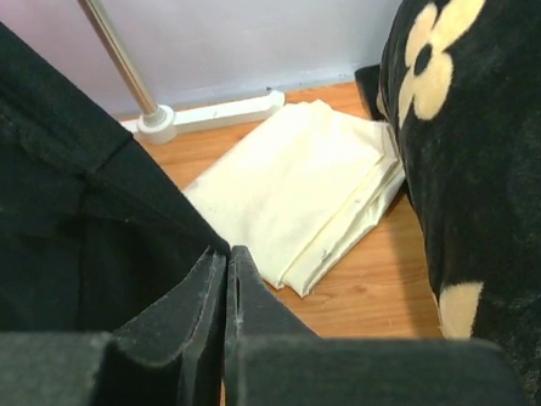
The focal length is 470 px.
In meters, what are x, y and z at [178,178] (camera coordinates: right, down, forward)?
(-0.122, -0.033, 0.621)

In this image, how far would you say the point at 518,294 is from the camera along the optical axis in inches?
9.04

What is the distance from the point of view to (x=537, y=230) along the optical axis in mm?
221

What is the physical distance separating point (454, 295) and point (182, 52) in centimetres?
54.2

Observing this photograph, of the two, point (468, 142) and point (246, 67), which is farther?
point (246, 67)

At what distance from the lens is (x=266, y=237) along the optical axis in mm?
512

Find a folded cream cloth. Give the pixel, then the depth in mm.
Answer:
(303, 186), 547 mm

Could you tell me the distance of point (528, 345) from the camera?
8.74 inches

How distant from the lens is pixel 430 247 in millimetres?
339

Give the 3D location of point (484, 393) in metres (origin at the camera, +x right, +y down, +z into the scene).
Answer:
(0.014, 0.013, 0.033)

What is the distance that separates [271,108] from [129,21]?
0.238 m

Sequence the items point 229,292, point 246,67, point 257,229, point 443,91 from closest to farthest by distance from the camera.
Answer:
1. point 229,292
2. point 443,91
3. point 257,229
4. point 246,67

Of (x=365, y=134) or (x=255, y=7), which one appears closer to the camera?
(x=365, y=134)

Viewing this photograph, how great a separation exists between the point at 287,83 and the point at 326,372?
2.359 feet

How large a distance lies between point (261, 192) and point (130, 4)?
12.89 inches

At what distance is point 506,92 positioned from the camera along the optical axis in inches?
10.37

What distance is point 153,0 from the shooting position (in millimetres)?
632

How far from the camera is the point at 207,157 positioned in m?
0.636
